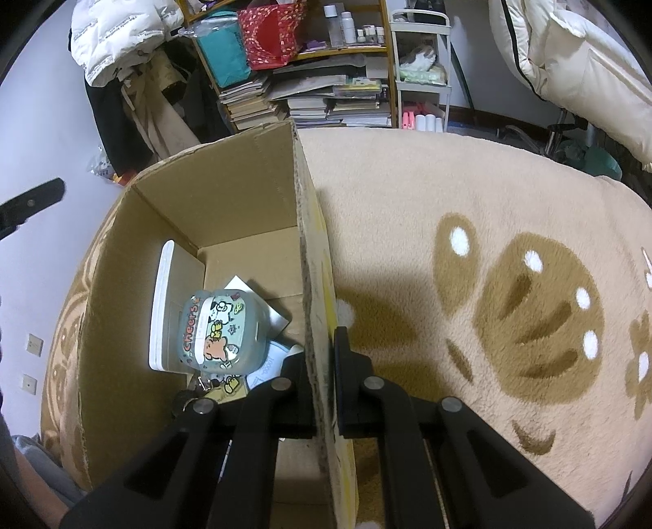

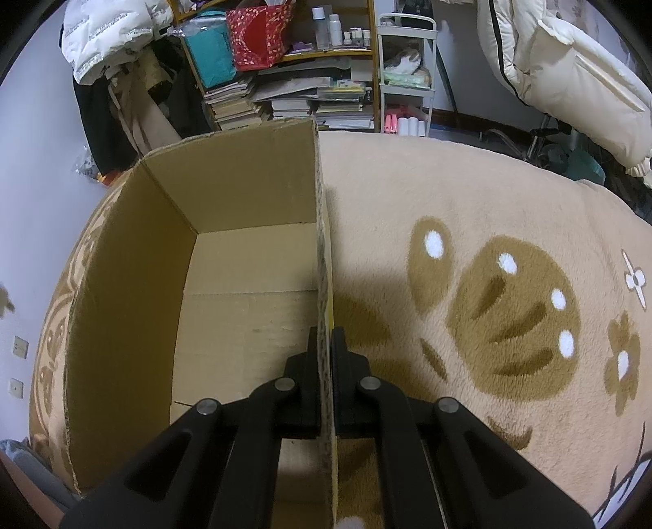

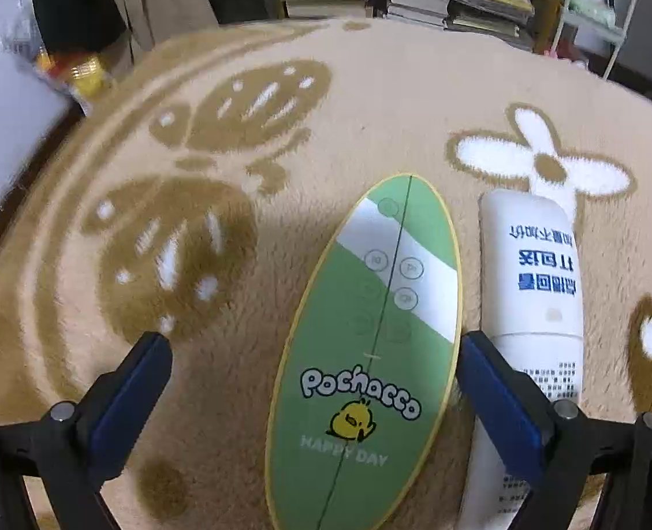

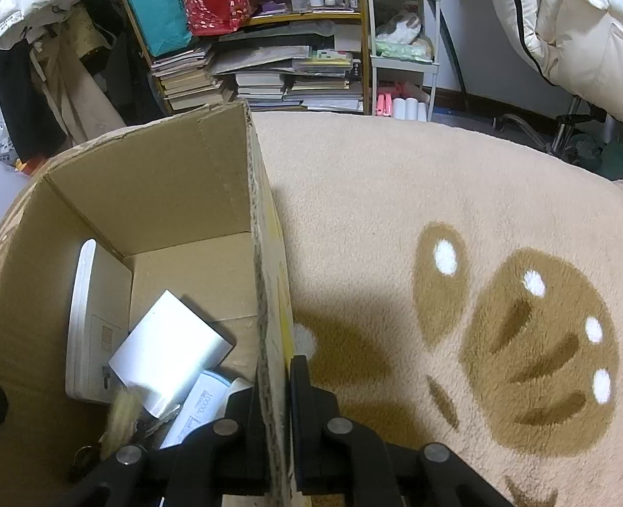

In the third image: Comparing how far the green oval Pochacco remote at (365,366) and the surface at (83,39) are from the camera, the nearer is the green oval Pochacco remote at (365,366).
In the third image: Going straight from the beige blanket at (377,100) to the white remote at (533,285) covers 0.13 meters.
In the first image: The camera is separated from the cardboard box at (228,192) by 0.18 meters.
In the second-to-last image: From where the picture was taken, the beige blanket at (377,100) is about 0.18 meters away.
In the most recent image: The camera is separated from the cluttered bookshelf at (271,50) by 0.84 meters.
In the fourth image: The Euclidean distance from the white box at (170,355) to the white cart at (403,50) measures 0.93 meters.
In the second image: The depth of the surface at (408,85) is 0.66 meters.
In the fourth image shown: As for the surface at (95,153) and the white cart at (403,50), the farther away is the white cart at (403,50).
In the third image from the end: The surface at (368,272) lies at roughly 0.21 meters from the camera.
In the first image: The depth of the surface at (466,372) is 0.15 meters.
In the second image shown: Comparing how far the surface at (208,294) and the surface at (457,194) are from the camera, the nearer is the surface at (208,294).
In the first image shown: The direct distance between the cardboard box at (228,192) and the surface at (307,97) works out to 0.88 meters.
